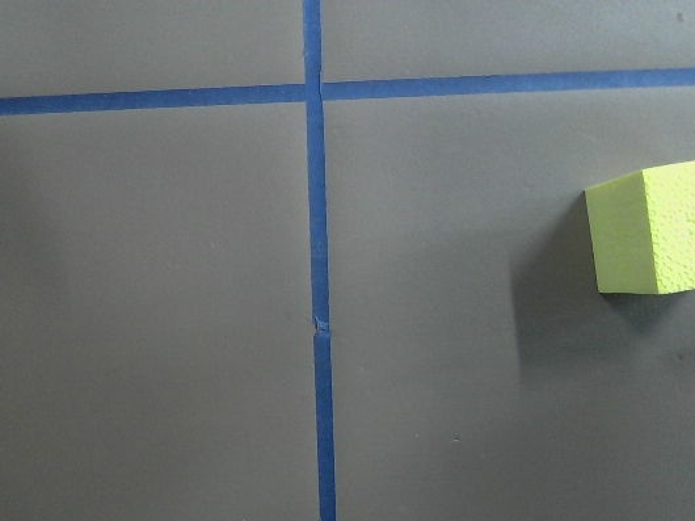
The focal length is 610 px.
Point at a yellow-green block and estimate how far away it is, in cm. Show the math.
Position in the image: (651, 217)
Edge pixels: (648, 168), (664, 293)
Size in pixels = √((664 - 648)² + (293 - 168)²) = 126 px
Real size ≈ 5.9 cm
Depth = focal length × real size / size in pixels = 610 × 5.9 / 126 = 28.6 cm
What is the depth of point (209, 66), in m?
0.342
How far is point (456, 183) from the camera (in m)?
0.344
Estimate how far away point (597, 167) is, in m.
0.342
